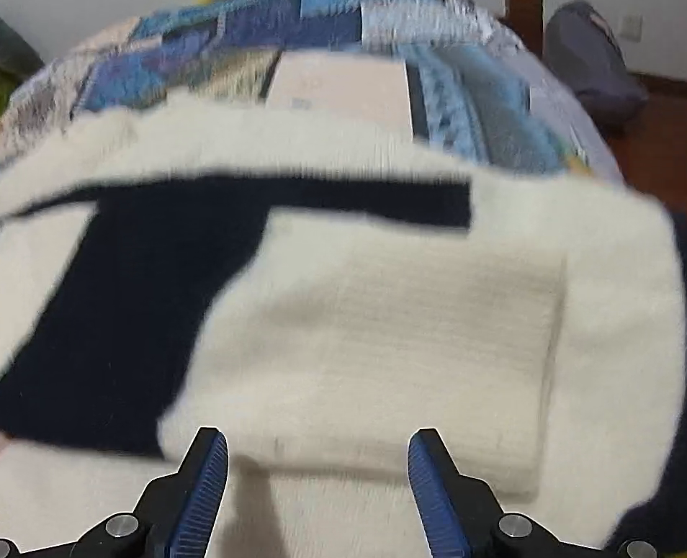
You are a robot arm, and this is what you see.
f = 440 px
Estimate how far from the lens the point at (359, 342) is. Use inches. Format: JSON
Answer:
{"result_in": 5.5}
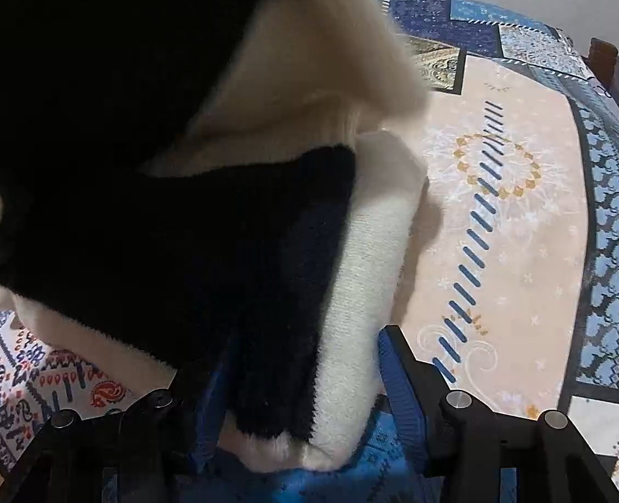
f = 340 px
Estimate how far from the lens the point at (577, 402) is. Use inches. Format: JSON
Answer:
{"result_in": 4.4}
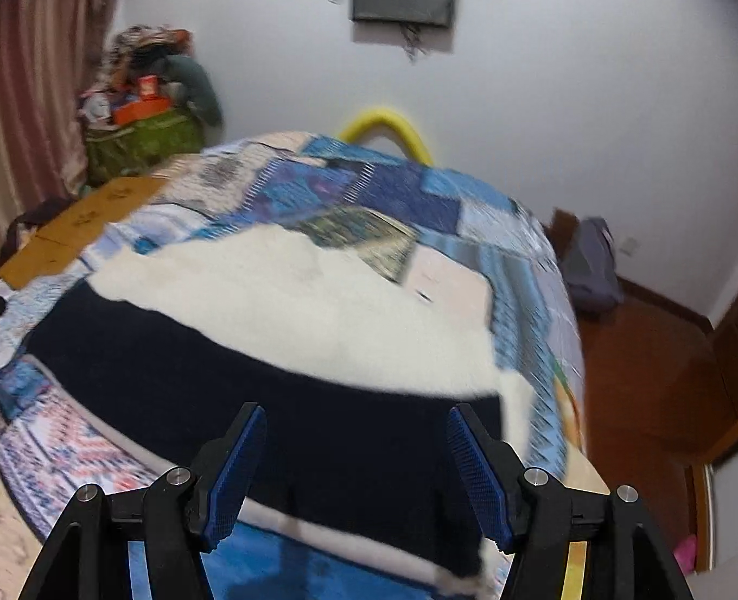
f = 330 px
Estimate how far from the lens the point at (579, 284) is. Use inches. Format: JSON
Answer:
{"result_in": 44.0}
